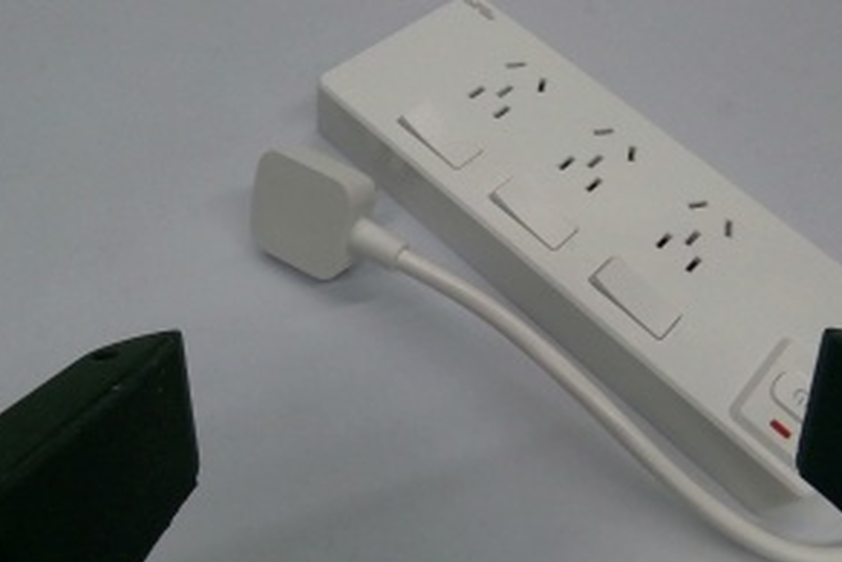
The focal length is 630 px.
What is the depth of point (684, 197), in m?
0.224
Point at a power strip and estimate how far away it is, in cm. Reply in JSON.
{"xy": [653, 266], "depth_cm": 20.8}
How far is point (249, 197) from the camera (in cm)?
22.9
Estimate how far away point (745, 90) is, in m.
0.288
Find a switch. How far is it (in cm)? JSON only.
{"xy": [520, 194], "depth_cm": 21.3}
